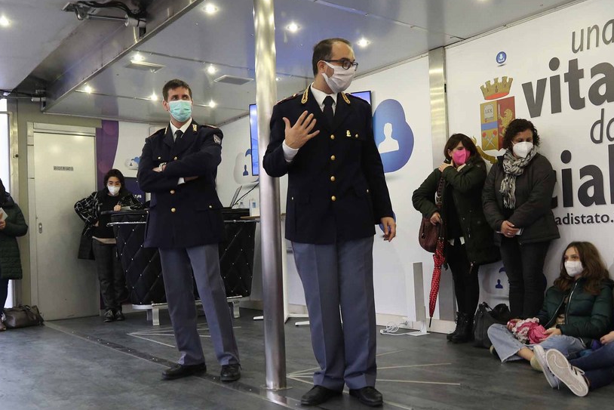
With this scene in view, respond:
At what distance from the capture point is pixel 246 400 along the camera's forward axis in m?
2.95

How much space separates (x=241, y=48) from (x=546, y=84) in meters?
2.66

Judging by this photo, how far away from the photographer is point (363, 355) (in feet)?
9.13

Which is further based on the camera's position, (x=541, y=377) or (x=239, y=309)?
(x=239, y=309)

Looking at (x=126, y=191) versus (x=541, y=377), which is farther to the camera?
(x=126, y=191)

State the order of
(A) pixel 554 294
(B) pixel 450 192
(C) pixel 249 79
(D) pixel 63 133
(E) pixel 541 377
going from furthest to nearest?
(D) pixel 63 133
(C) pixel 249 79
(B) pixel 450 192
(A) pixel 554 294
(E) pixel 541 377

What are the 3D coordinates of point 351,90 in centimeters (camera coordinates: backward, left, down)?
(-638, -48, -121)

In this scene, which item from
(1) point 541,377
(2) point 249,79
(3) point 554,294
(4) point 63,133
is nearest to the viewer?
(1) point 541,377

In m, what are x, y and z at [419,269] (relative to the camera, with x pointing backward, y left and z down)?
(-5.16, -0.99, 0.56)

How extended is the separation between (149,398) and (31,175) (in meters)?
5.21

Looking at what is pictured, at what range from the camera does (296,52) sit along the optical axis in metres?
5.58

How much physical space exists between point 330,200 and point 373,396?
3.09 feet

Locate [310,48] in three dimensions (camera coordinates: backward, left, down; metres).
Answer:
(-5.50, -0.03, -1.43)

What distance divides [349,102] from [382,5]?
1.89m

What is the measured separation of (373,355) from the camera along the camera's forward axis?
2800mm

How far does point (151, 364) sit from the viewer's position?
4055 mm

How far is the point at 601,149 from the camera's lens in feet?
13.8

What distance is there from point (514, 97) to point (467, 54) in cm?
65

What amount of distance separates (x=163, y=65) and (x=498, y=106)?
10.6 ft

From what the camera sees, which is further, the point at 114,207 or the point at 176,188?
the point at 114,207

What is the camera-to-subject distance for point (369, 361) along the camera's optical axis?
2.79 m

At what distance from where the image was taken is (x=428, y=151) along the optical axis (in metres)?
5.47

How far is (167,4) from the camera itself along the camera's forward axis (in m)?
4.78
